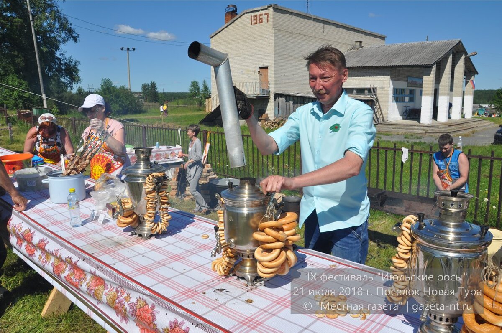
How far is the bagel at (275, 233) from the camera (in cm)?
140.3
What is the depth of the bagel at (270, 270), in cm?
143.7
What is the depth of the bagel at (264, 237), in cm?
141.4
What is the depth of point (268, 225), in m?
1.425
